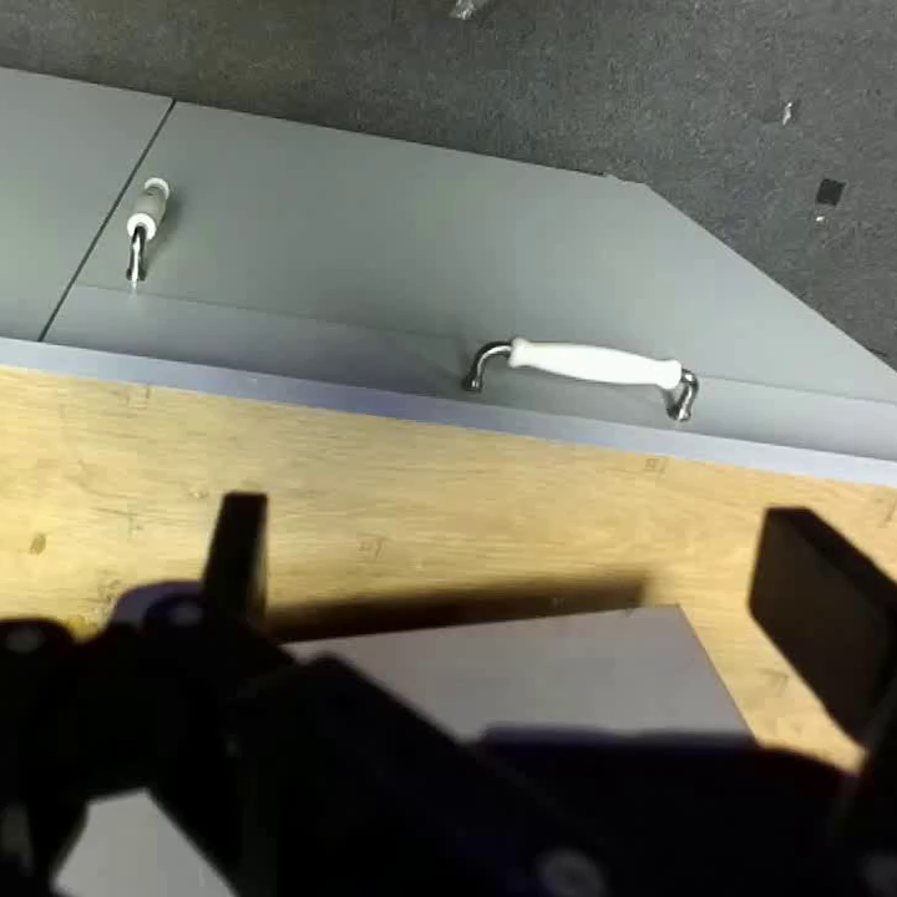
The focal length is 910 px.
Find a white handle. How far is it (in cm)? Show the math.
Location: (591, 363)
Opposite edges: (510, 352), (681, 374)
Apparent size = √((681 − 510)² + (374 − 352)²) = 172 px
Physical size ≈ 11.0 cm
Depth = focal length × physical size ÷ apparent size = 910 × 11.0 ÷ 172 = 58.2 cm
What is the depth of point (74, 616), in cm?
50.5
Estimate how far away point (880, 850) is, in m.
0.073
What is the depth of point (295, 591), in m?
0.502
